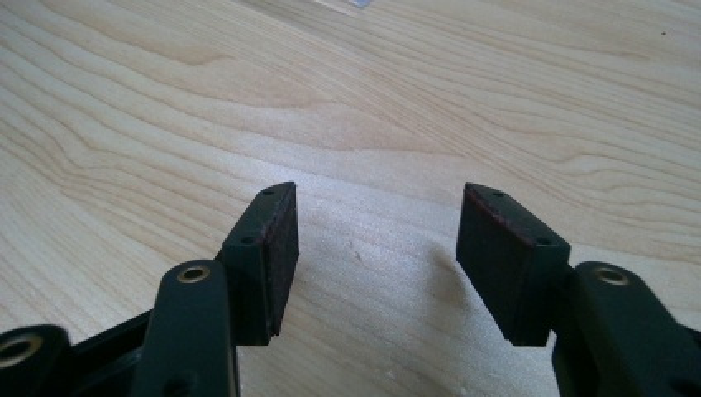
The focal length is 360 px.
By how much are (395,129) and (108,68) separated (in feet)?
0.42

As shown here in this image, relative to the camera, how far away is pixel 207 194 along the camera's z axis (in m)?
0.12

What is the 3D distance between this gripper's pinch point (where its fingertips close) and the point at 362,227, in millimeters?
10

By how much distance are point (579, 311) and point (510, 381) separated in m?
0.05

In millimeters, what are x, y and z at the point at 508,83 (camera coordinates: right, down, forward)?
(70, -49, 152)

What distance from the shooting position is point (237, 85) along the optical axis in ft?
0.49

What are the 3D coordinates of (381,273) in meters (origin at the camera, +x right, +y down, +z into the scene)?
(0.011, 0.023, 0.110)

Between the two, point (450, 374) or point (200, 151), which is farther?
point (200, 151)

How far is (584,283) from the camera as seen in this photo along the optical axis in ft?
0.20

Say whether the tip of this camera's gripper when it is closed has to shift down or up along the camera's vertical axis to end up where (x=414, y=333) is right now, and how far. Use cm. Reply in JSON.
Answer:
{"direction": "down", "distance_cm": 3.5}

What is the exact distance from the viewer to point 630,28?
17.2 cm

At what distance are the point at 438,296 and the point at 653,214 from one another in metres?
0.08

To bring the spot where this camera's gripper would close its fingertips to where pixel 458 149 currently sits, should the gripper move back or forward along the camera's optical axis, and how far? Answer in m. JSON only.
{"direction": "forward", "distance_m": 0.024}

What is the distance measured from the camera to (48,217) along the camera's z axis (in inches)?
4.66

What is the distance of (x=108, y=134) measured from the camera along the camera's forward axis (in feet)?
0.45

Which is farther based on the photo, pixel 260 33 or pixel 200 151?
pixel 260 33

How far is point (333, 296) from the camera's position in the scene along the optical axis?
0.350 feet

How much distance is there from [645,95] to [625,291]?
0.14 meters

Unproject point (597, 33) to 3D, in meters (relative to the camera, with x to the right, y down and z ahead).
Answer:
(0.121, -0.079, 0.169)

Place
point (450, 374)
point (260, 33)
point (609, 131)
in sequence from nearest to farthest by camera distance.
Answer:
point (450, 374)
point (609, 131)
point (260, 33)

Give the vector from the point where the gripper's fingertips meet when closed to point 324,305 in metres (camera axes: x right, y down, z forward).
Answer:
(-0.015, 0.028, -0.005)

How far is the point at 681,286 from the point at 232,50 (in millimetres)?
189

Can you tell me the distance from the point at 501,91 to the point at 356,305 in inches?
4.26

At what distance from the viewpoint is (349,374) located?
97 mm

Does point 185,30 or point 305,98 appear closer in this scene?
point 305,98

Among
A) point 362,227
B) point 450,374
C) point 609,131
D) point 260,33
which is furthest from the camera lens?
point 260,33

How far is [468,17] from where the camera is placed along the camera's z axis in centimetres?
17.4
